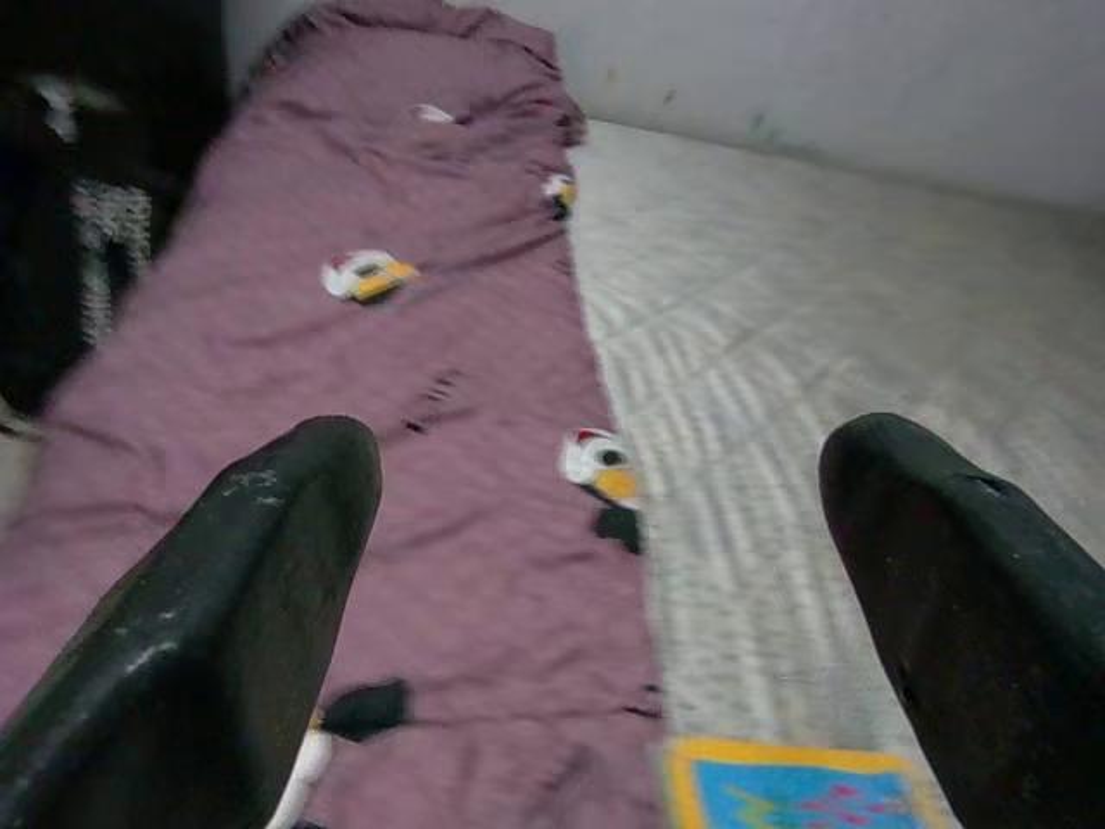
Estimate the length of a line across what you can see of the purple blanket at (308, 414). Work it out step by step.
Physical span ≈ 44.0 cm
Edge pixels: (50, 414), (608, 414)
Span in the image = 608 − 50 = 558 px
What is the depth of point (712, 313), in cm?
83.2
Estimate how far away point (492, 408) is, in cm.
58.9
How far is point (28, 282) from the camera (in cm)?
94.8
